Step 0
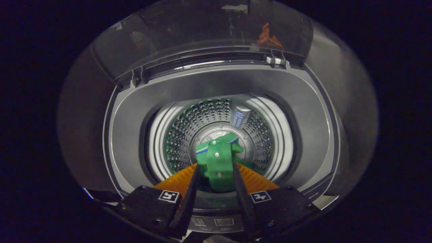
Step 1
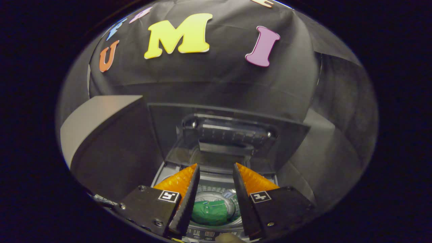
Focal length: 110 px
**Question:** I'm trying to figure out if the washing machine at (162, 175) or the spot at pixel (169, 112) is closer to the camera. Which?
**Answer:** That would be the spot at pixel (169, 112).

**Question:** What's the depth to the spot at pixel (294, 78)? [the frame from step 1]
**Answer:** That's 41.6 centimetres.

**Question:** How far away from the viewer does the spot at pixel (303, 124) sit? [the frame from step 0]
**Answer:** That's 12.2 centimetres.

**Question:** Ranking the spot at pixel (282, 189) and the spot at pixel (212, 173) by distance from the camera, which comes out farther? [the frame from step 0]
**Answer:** The spot at pixel (212, 173) is farther.

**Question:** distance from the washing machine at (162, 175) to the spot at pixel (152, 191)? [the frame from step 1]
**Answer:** About 26.8 centimetres, straight-line.

